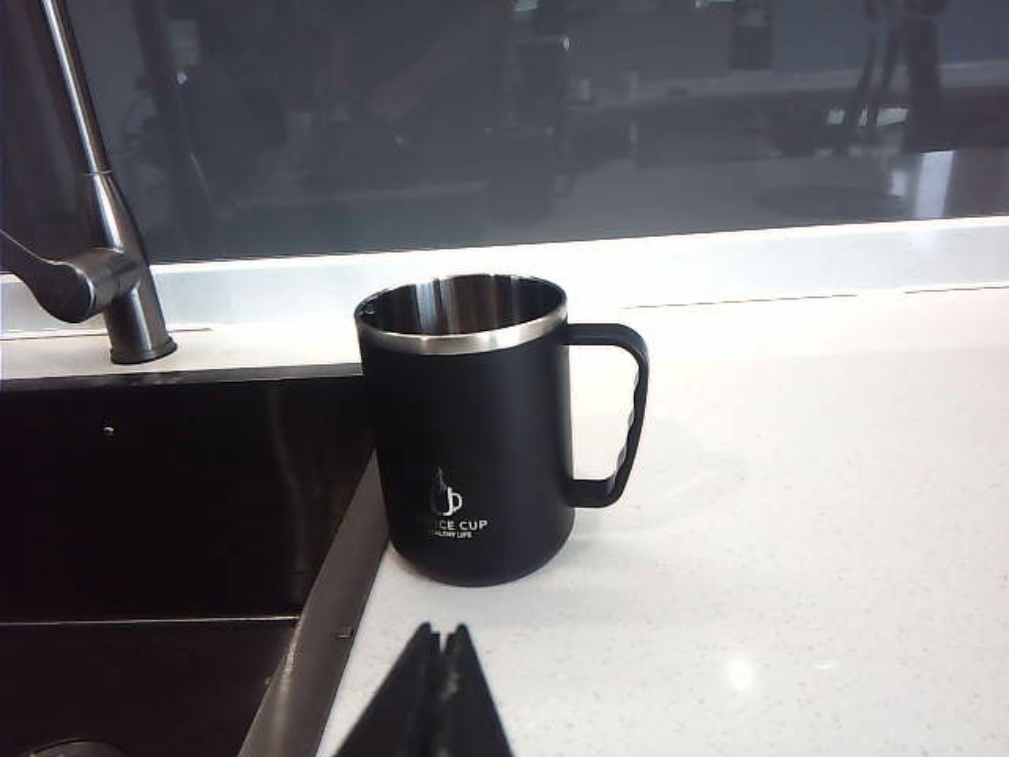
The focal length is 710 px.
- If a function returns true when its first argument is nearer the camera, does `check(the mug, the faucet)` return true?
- Yes
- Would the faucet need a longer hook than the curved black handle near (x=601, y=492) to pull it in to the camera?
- Yes
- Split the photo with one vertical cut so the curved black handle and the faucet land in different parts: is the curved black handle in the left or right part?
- Right
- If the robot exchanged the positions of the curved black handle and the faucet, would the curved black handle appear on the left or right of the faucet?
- Left
